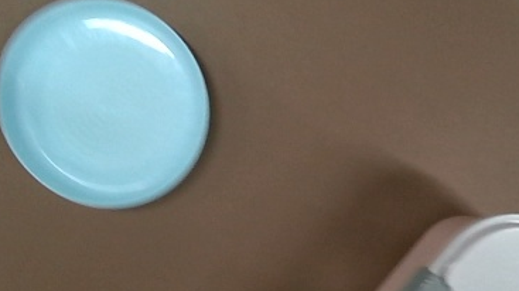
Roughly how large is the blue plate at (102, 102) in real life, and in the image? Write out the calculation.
True size: about 19.1 cm
Edge pixels: (22, 22), (181, 181)
Size in the image = sqrt((181 - 22)^2 + (181 - 22)^2) = 225 px
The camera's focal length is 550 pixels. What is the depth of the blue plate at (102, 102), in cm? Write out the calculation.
Depth = focal length * true size / size in the image = 550 * 19.1 / 225 = 46.7 cm
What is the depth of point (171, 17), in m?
0.501
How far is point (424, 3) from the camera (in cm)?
52.0
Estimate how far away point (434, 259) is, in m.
0.417
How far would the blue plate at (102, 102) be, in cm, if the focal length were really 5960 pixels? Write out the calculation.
Depth = focal length * true size / size in the image = 5960 * 19.1 / 225 = 505.9 cm
